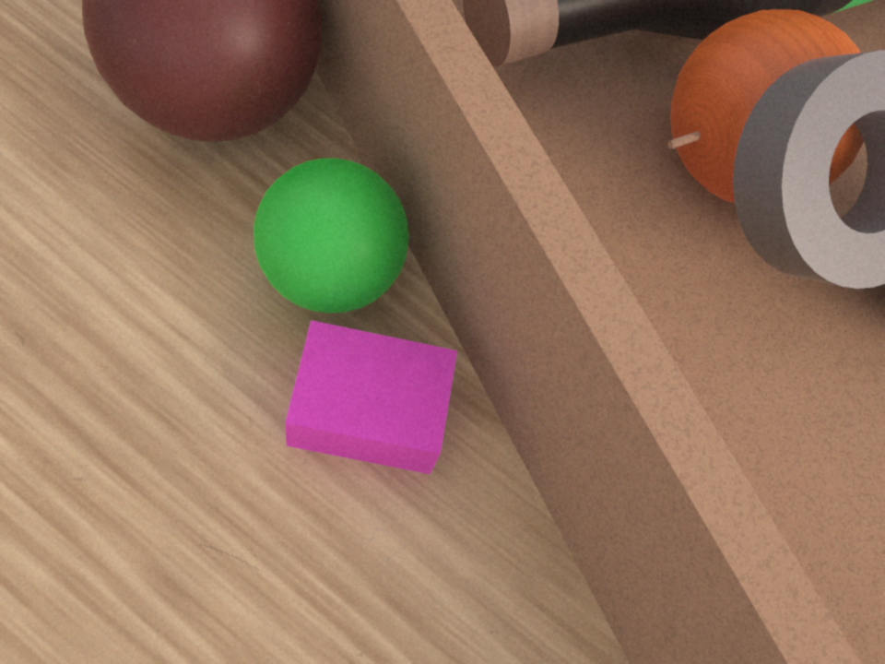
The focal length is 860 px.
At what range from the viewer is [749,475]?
0.249 metres

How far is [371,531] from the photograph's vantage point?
0.230 meters

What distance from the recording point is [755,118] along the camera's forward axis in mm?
230

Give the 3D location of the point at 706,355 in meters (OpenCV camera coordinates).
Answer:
(0.081, 0.007, 0.264)

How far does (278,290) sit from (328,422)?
4.0 cm

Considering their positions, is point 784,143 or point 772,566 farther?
point 784,143

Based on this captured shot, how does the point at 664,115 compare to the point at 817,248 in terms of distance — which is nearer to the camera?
the point at 817,248

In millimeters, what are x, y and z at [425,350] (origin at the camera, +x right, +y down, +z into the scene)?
(-5, 5, 232)

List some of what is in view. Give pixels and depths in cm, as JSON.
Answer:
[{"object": "block", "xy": [371, 397], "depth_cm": 22.4}]

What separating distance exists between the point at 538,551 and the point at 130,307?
133 millimetres

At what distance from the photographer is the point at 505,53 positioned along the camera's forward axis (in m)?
0.265

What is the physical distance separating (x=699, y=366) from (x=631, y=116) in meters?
0.094

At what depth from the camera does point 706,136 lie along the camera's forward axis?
25.8cm

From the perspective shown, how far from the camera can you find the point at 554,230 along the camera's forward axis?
18.8 cm

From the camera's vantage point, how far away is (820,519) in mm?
247

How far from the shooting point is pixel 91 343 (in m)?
0.240

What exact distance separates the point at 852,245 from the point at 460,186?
0.106 m

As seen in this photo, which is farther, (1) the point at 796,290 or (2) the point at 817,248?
(1) the point at 796,290
